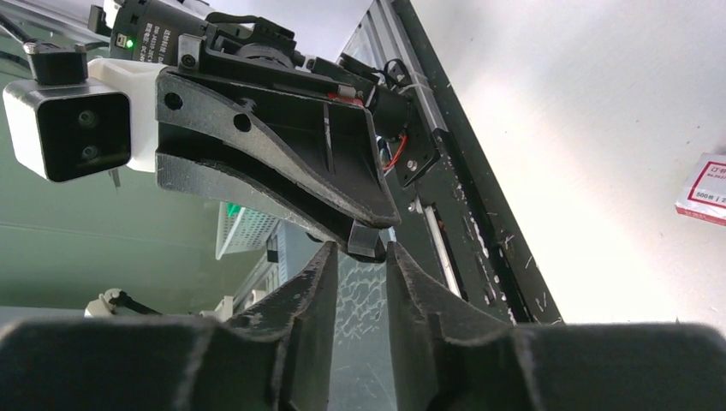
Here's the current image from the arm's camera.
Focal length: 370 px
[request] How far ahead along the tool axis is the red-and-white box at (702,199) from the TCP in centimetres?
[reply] 5.9 centimeters
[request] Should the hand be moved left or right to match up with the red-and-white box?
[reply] Right
